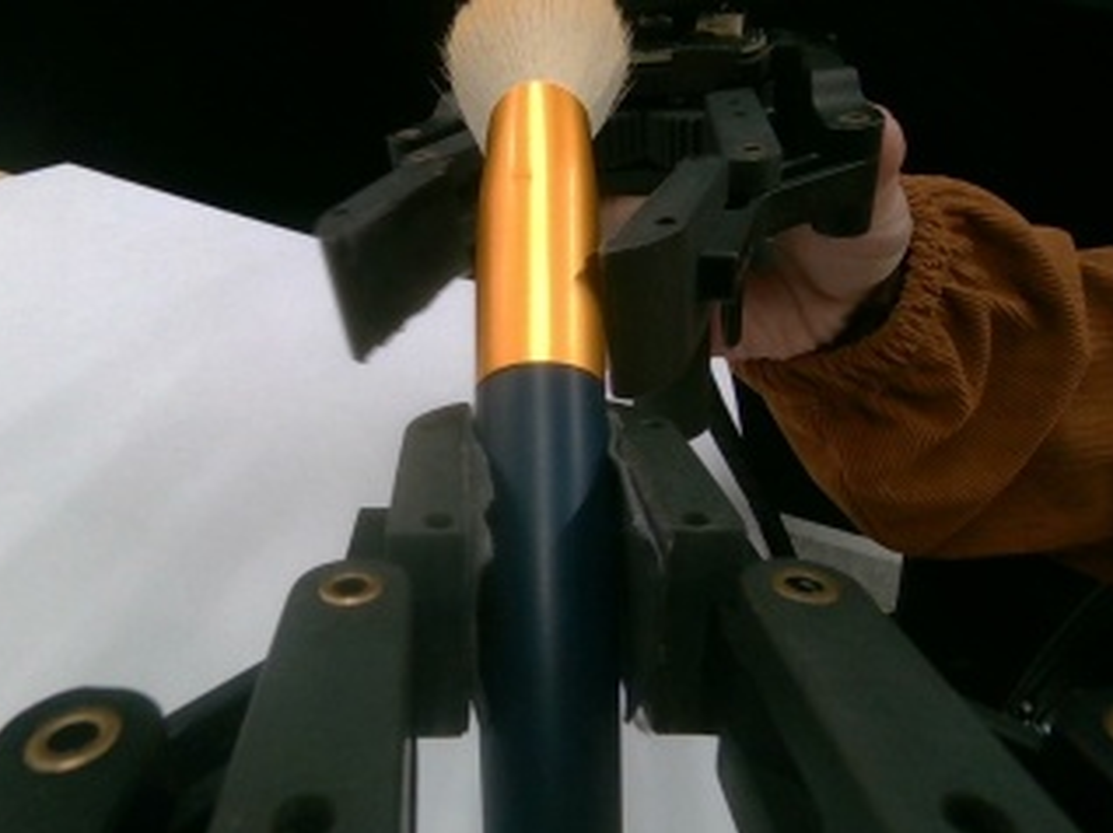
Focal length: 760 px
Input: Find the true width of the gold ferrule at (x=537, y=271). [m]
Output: 0.014 metres.
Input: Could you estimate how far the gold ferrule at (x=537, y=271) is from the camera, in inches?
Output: 3.5 inches.
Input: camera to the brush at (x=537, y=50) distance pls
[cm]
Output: 9.9 centimetres.
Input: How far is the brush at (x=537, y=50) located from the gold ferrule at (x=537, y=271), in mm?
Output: 32 millimetres.
